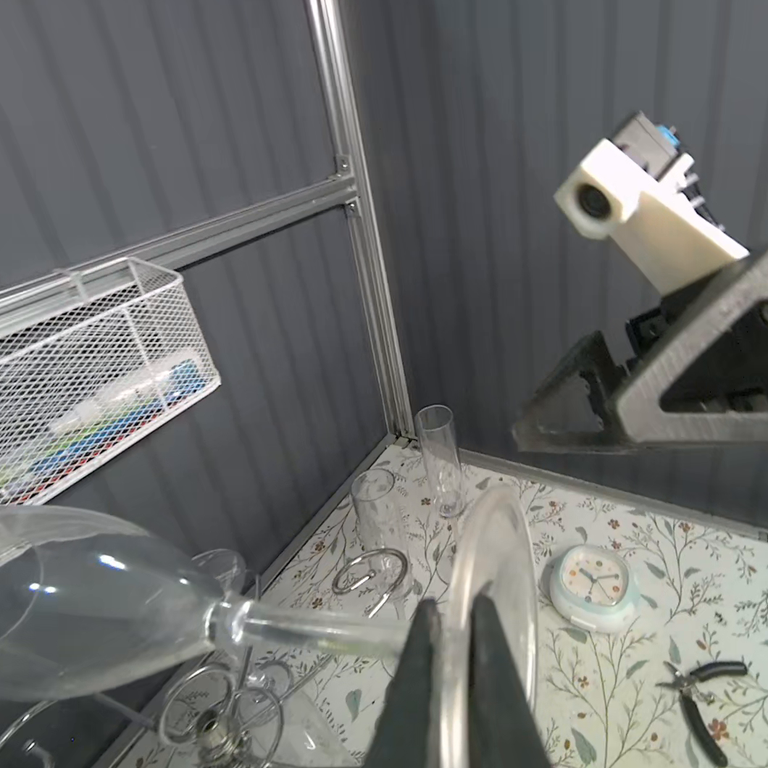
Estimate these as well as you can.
Starting from the middle of the photo, should the arm slide left or right to touch the floral table cover at pixel (744, 598)?
(A) left (B) right
B

A hand reaching in from which edge of the photo is more likely to knock the floral table cover at pixel (744, 598), right or left?
(A) left (B) right
B

